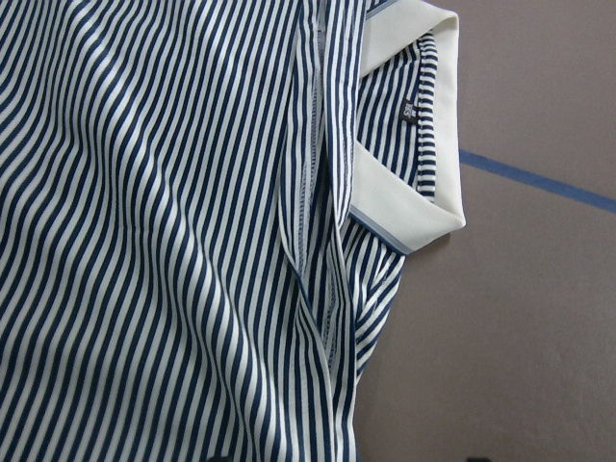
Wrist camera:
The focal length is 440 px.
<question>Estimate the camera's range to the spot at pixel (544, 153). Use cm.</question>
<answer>About 31 centimeters.</answer>
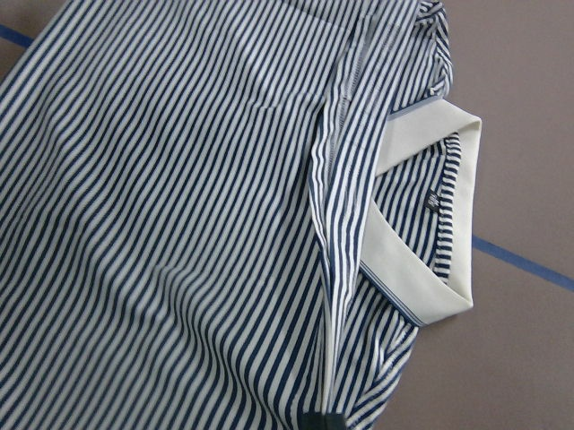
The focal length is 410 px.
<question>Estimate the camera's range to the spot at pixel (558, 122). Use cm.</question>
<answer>About 39 centimeters.</answer>
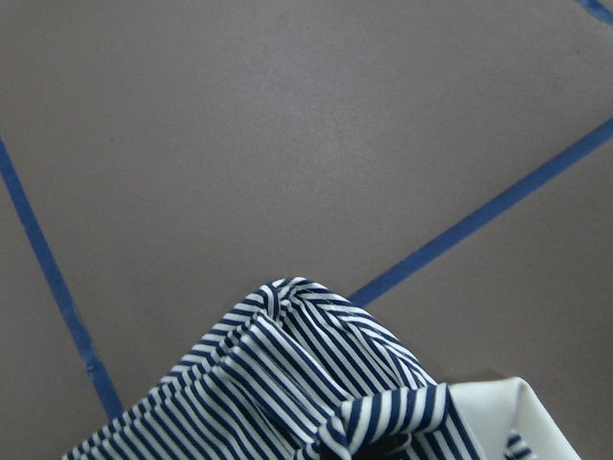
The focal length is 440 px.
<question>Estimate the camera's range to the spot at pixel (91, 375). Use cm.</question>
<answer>About 26 centimeters.</answer>
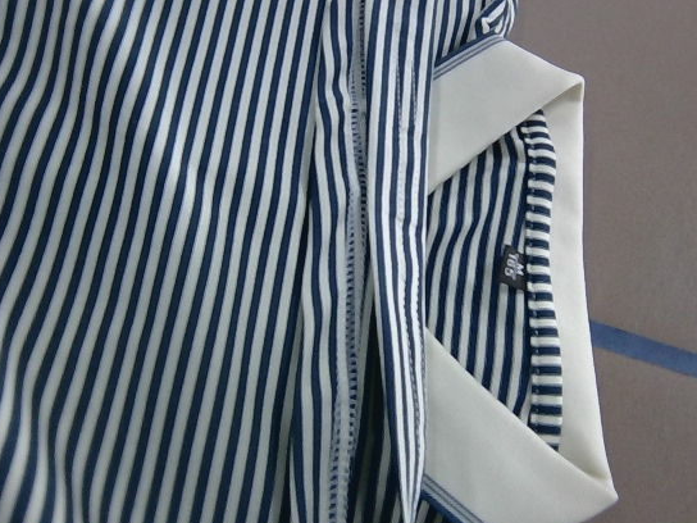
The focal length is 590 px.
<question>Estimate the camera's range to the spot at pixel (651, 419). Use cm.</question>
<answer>About 23 centimeters.</answer>
